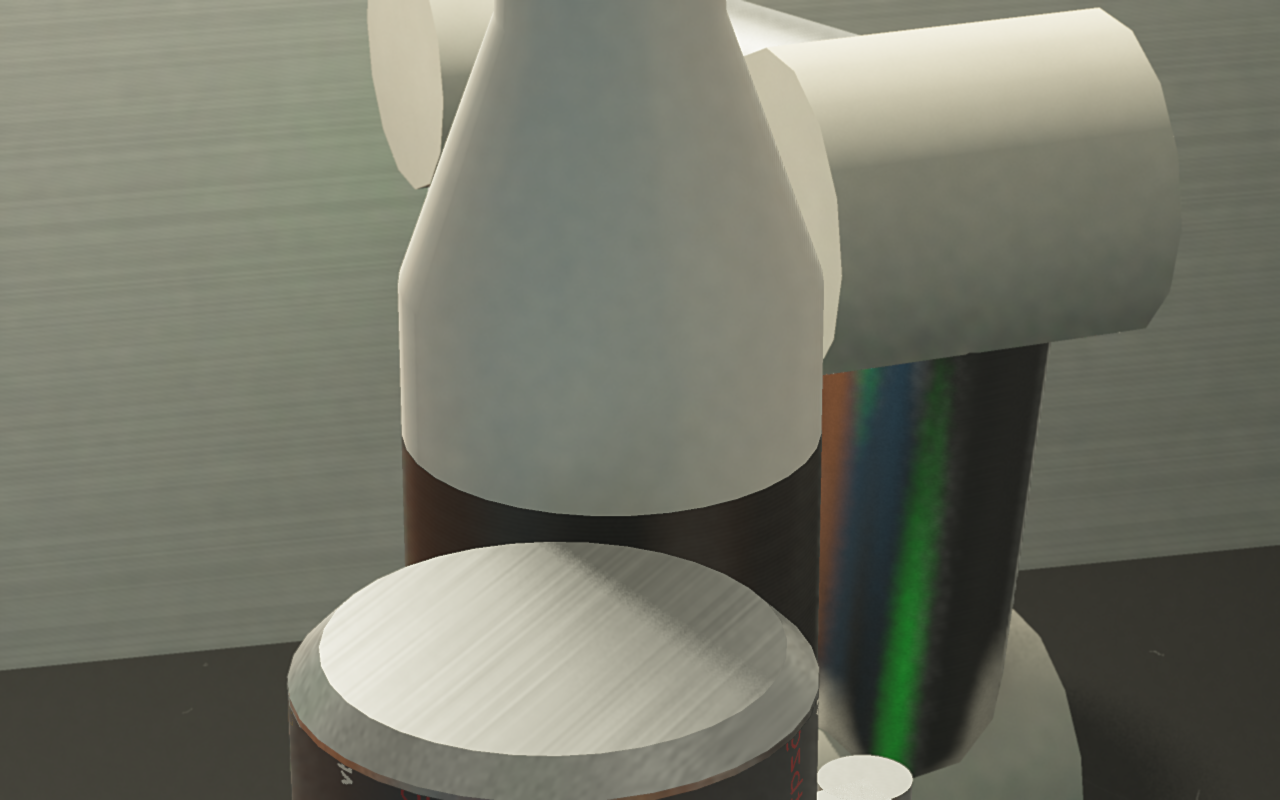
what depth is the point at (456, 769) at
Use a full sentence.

From the viewpoint of this photo, the point at (456, 769) is 47.3 centimetres away.

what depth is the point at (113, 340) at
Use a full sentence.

From the viewpoint of this photo, the point at (113, 340) is 175.5 centimetres away.

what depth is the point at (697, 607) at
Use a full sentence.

From the viewpoint of this photo, the point at (697, 607) is 50.8 centimetres away.

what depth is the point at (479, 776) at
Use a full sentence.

From the viewpoint of this photo, the point at (479, 776) is 47.2 centimetres away.

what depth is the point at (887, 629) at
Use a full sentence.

From the viewpoint of this photo, the point at (887, 629) is 126.4 centimetres away.

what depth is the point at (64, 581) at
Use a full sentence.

From the viewpoint of this photo, the point at (64, 581) is 179.6 centimetres away.

